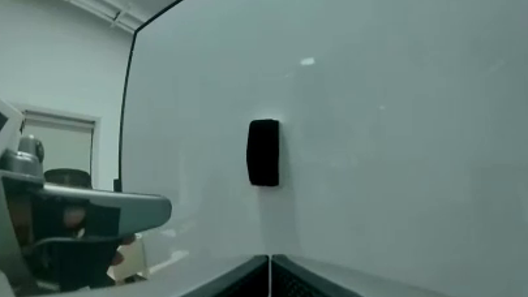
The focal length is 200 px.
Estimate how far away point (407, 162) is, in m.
0.256
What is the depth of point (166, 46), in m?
0.507
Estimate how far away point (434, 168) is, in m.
0.238
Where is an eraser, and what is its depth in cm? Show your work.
Position in the image: (262, 151)
Edges: (263, 120), (263, 186)
Apparent size = 186 − 120 = 66 px
Physical size ≈ 11.1 cm
Depth = focal length × physical size ÷ apparent size = 200 × 11.1 ÷ 66 = 33.6 cm
